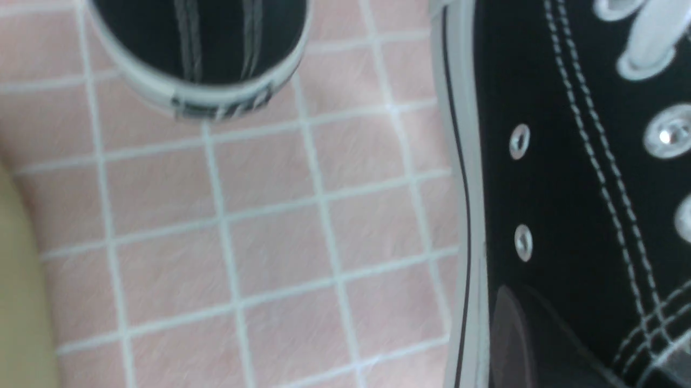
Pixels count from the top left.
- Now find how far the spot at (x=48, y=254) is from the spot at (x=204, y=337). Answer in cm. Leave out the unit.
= 7.6
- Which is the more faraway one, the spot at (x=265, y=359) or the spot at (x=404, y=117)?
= spot at (x=404, y=117)
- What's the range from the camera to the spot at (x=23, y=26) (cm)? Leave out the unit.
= 23.4
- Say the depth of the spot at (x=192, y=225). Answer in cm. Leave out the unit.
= 22.7
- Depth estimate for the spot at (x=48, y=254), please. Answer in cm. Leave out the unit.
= 21.2
